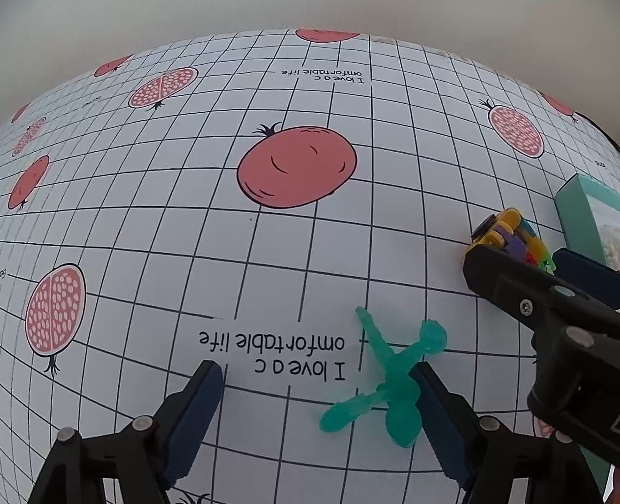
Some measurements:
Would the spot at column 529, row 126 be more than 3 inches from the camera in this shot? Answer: Yes.
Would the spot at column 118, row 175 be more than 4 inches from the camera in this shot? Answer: Yes.
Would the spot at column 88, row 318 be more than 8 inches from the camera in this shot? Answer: No.
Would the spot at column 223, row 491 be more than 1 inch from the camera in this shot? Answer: Yes.
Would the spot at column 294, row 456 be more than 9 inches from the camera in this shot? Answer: No.
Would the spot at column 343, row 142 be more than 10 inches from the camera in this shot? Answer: No.
